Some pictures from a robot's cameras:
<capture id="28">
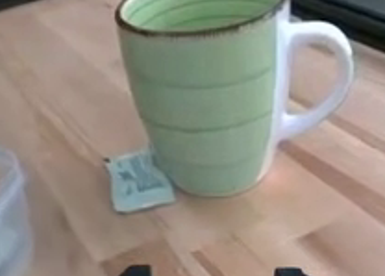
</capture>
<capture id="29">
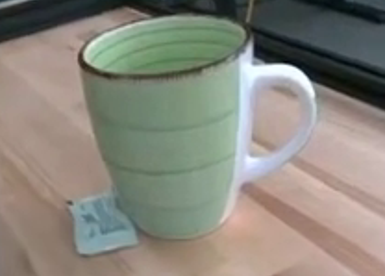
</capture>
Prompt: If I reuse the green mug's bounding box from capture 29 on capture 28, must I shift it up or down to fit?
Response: up

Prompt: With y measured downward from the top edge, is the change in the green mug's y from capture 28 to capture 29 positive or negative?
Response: positive

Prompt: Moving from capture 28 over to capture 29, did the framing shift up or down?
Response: up

